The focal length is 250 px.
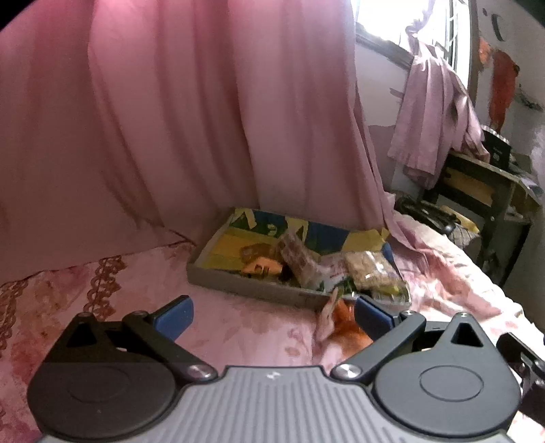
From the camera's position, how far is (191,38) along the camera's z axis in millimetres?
368

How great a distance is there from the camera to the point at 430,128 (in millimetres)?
665

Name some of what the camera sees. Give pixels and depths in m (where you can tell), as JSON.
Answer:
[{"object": "pink curtain", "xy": [170, 119], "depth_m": 0.407}, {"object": "clear biscuit pack", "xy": [299, 260]}, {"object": "shallow cardboard tray", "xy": [252, 284], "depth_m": 0.362}]

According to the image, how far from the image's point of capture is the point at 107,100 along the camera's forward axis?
321 mm

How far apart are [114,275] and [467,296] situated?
25.04 inches

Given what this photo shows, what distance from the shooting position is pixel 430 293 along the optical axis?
0.41 metres

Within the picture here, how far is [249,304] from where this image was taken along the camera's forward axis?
1.187ft

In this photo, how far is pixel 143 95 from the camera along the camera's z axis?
0.34 m

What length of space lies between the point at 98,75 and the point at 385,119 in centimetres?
78.2

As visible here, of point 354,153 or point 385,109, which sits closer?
point 354,153

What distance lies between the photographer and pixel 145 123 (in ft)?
1.22

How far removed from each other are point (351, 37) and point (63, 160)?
2.051 ft

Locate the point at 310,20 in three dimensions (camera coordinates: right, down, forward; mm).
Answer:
(72, -440, 371)

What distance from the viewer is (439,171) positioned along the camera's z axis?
0.77 metres

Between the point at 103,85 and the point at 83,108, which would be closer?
the point at 103,85

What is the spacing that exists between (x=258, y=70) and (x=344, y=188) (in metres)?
0.32

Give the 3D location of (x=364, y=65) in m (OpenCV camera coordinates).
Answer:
(0.264, -0.506, 0.587)

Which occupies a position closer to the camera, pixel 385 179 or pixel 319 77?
pixel 319 77
